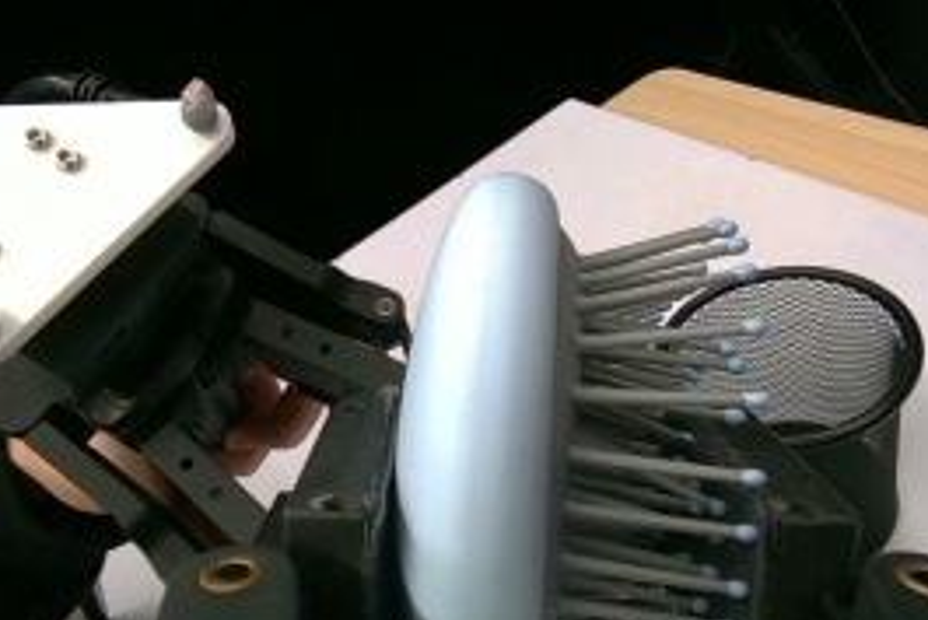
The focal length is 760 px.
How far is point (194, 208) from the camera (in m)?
0.19
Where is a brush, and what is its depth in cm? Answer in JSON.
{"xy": [576, 537], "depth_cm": 8.9}
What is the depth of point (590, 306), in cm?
10.1
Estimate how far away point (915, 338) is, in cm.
25.4
